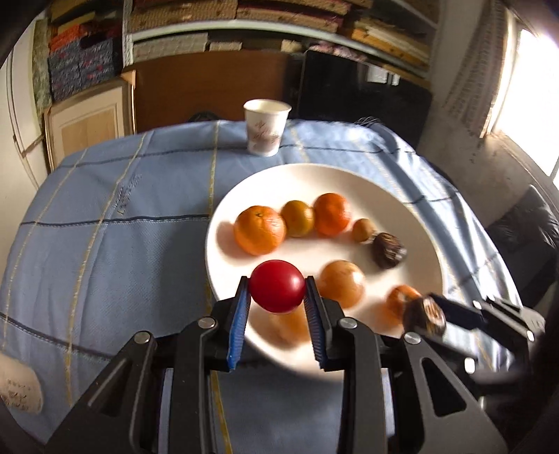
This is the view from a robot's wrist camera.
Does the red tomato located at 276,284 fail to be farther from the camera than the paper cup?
Yes

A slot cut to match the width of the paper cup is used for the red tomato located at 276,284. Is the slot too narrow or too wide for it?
Too wide

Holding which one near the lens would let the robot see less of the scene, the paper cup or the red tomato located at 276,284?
The paper cup

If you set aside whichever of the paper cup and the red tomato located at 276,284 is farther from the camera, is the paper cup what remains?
No

